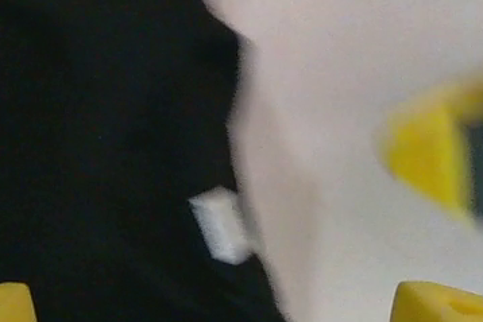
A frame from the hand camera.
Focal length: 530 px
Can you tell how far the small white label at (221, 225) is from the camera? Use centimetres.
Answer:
22.2 centimetres
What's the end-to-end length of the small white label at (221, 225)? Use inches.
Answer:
1.3 inches
